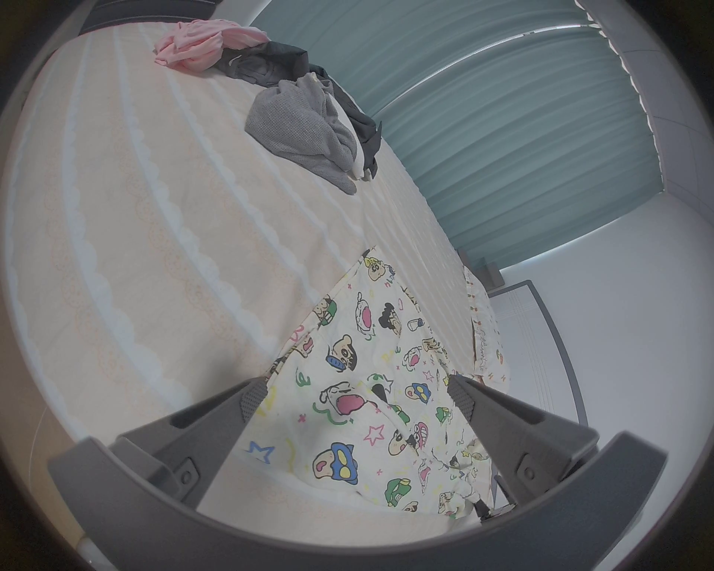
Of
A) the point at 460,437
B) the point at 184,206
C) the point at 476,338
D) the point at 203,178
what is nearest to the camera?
the point at 184,206

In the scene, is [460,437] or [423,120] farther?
[423,120]

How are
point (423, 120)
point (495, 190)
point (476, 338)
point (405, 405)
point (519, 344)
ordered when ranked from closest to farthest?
point (405, 405) < point (476, 338) < point (519, 344) < point (423, 120) < point (495, 190)

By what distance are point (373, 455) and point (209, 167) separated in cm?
35.1

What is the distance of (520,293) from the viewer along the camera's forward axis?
118.4cm

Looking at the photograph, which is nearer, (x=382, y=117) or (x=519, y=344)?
(x=519, y=344)

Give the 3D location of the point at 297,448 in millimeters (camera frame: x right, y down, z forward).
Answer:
(-43, 122, 113)

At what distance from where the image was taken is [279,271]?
184mm

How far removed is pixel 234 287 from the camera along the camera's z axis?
0.144 metres

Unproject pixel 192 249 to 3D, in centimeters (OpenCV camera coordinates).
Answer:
(-13.1, -2.8, 12.5)

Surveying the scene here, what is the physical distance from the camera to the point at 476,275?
153.5 cm

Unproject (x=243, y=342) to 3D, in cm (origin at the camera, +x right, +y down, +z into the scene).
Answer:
(-8.8, 4.5, 13.5)

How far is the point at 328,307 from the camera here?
0.701 ft

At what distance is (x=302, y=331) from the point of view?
0.180 m

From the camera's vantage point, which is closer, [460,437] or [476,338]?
[460,437]

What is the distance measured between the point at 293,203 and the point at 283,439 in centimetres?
25.3

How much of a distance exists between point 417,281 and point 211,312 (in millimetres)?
424

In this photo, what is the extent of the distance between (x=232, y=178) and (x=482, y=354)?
0.898 m

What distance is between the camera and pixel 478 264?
160.6 centimetres

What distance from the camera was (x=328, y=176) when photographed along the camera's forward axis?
1.029 feet

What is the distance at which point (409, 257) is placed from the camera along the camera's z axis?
47.7cm

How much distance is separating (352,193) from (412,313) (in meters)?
0.259

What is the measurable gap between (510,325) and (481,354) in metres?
0.645
